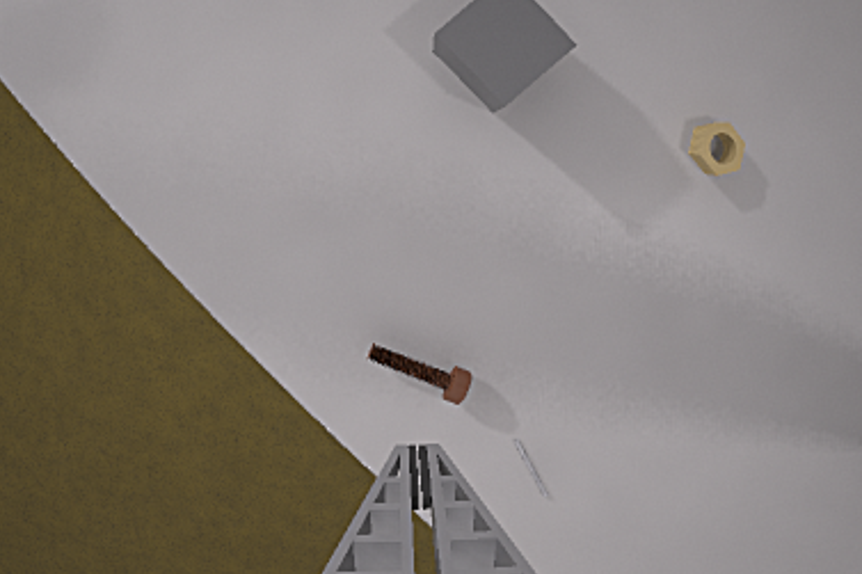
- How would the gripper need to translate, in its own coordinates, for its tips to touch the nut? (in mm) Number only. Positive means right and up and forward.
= [167, 109, 106]
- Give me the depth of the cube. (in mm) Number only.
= 190
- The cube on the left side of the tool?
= Nope.
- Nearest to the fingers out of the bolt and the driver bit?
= bolt
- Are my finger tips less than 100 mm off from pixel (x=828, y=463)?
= Nope.
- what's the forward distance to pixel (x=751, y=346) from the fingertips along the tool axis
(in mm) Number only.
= 111
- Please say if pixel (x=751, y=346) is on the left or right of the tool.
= right
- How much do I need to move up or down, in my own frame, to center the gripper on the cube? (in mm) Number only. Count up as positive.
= 139
